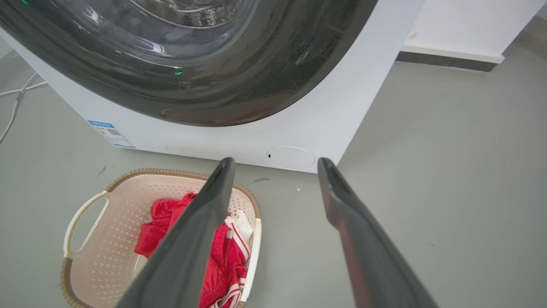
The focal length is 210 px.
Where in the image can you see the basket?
(107, 222)

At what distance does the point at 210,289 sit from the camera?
0.341 m

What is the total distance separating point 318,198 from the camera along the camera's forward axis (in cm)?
51.0
